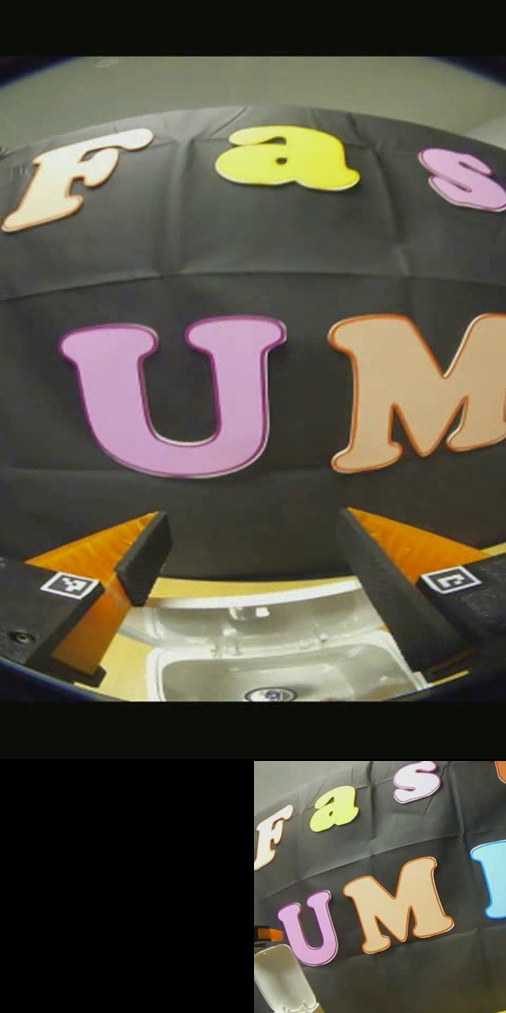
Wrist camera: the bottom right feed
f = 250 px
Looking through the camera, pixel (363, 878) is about 0.972 metres away.
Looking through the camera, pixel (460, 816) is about 0.879 metres away.
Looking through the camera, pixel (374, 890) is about 0.945 metres away.
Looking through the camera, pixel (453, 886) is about 0.837 metres away.
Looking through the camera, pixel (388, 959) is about 0.890 metres away.
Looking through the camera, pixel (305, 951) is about 1.037 metres away.
